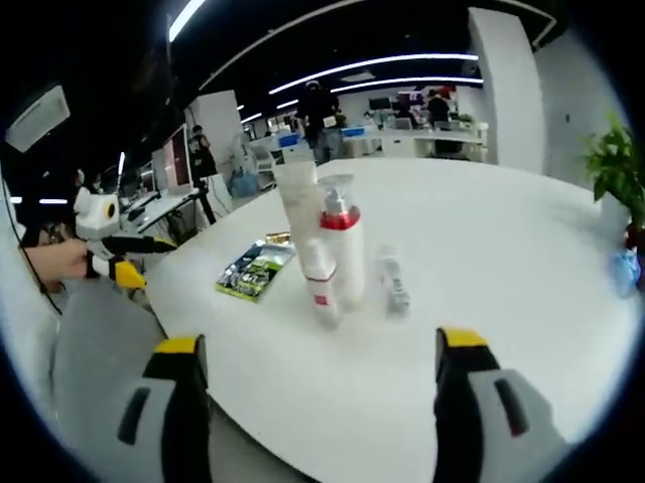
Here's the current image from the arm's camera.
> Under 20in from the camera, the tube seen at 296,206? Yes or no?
yes
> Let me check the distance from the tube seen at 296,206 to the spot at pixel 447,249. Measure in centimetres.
27.0cm
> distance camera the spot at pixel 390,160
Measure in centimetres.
98.6cm
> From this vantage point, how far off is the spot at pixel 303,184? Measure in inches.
8.7in
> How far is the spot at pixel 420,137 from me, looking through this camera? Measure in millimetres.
1952mm
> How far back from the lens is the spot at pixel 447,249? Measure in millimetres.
323mm
